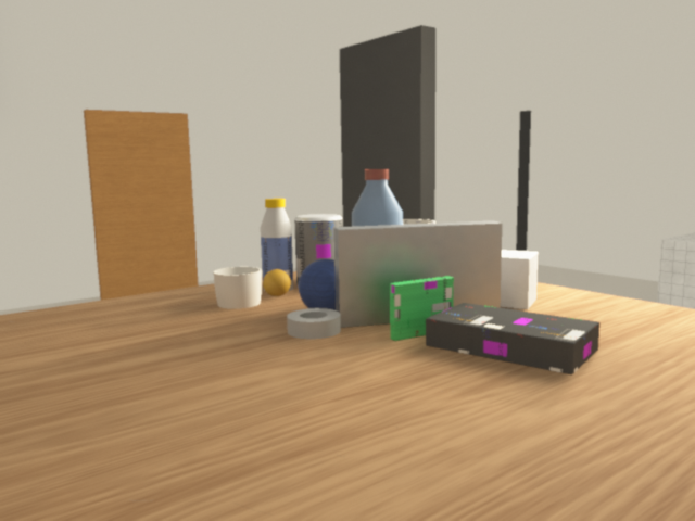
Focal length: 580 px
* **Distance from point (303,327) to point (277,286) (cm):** 20
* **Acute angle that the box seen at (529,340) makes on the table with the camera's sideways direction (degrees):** 38
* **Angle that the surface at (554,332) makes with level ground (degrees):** 0
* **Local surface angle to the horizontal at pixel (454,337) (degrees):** 90
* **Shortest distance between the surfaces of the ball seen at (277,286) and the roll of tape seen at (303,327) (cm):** 14
